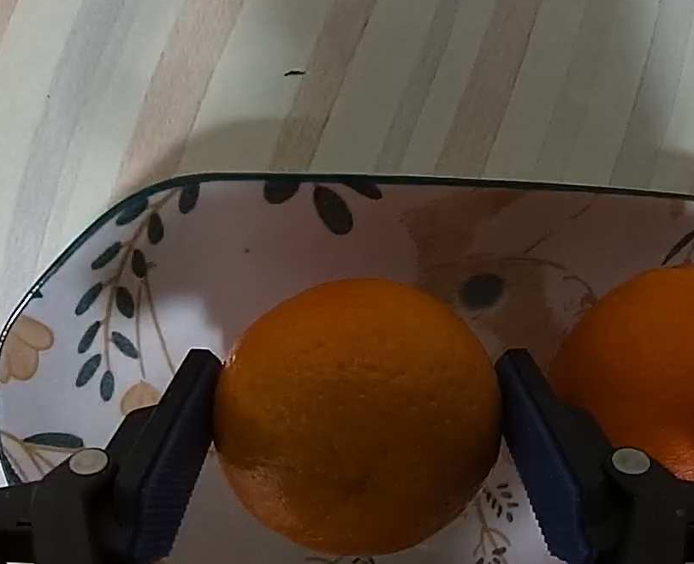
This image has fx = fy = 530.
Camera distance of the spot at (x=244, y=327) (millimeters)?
136 millimeters
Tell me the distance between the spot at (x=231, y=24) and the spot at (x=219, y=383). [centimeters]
9.1 centimeters
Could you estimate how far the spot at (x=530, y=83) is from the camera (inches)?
5.6 inches
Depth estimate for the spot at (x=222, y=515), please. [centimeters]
15.1 centimeters
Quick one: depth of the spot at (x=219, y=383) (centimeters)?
10.8 centimeters
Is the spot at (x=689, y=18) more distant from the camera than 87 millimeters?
Yes
